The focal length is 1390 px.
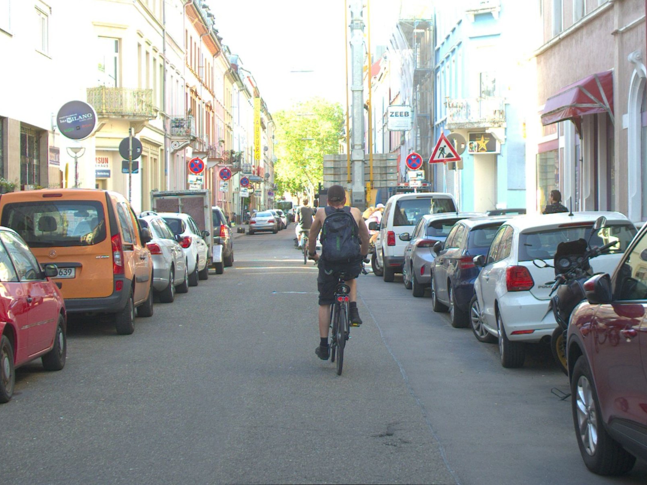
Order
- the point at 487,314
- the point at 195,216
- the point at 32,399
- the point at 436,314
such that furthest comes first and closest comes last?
the point at 195,216 > the point at 436,314 > the point at 487,314 > the point at 32,399

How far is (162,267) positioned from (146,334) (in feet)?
7.91

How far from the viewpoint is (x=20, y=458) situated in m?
8.75

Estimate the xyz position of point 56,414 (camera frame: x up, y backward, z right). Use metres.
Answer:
(-1.32, -10.70, -2.06)

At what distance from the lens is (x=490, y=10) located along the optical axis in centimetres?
4921

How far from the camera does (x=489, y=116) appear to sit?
4975 centimetres

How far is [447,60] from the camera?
6138 cm

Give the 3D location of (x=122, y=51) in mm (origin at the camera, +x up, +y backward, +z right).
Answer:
(7537, -55048, -7993)

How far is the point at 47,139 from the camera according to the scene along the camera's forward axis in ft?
109

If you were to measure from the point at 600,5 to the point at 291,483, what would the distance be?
70.6 ft

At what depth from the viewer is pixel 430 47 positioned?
198ft

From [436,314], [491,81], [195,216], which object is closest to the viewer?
[436,314]

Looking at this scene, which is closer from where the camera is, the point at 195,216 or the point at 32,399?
the point at 32,399

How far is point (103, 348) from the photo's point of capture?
15.8 metres

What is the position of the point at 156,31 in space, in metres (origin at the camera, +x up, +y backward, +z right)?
(8.06, -53.20, -6.42)

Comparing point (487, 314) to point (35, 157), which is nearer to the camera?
point (487, 314)

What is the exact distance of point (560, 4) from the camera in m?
32.4

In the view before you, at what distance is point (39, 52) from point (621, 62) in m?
13.1

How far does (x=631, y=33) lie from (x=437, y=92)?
36679 mm

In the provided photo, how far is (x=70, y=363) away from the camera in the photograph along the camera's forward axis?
13327 millimetres

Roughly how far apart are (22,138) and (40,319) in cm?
1793

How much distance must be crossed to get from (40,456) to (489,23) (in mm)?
42430
